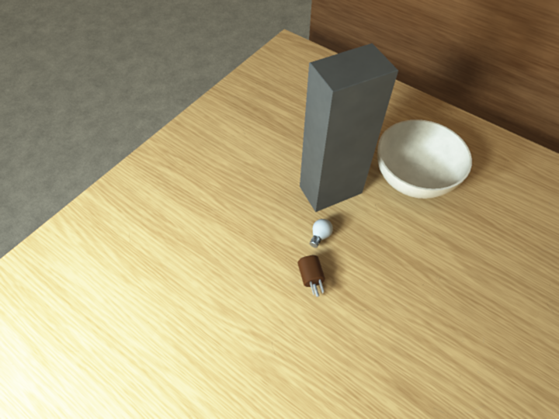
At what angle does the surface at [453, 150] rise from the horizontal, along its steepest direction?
71 degrees
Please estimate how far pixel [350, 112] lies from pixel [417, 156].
26 cm
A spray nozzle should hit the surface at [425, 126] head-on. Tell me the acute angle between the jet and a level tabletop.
9 degrees
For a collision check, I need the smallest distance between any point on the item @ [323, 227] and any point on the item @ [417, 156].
11 cm
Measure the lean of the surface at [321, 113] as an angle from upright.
0 degrees
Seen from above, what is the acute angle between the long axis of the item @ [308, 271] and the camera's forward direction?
14 degrees
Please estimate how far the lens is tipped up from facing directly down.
33 degrees
